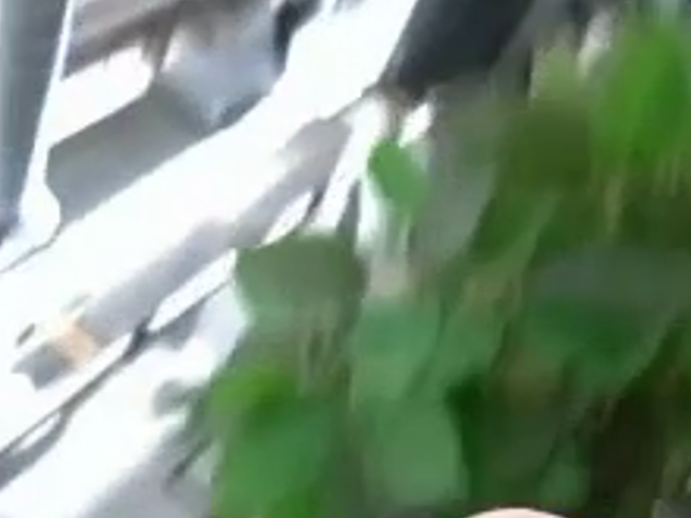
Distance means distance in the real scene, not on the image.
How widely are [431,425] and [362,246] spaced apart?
2.21 inches

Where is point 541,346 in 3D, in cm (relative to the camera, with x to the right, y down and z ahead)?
(4.3, 1.9, 22.1)

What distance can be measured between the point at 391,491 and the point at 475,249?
0.190 ft

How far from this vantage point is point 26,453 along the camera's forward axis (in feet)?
12.774

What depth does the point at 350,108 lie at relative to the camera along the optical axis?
421.5 cm

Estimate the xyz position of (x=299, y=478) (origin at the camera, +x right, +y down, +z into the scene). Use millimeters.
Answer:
(-10, 50, 231)

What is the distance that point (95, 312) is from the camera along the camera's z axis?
3.981 m

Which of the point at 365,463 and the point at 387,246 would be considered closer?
the point at 365,463

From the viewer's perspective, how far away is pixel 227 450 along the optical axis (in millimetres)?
245

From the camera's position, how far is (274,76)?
422.7cm

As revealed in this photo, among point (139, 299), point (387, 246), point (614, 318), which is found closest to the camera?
point (614, 318)

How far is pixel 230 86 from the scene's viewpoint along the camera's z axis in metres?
4.199

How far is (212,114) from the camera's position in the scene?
4170 mm

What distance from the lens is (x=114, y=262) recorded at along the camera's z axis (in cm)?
401.4

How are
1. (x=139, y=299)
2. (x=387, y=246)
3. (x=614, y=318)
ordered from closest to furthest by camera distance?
1. (x=614, y=318)
2. (x=387, y=246)
3. (x=139, y=299)

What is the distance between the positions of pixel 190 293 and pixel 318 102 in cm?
93.1

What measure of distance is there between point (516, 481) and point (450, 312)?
4.0 centimetres

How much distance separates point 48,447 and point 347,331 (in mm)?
3903

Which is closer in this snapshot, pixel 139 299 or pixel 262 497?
pixel 262 497

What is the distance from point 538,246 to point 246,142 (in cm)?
397.9

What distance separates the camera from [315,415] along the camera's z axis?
233 mm

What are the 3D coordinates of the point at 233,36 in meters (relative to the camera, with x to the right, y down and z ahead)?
(-0.430, -0.875, 4.231)

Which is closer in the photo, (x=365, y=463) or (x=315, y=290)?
(x=365, y=463)
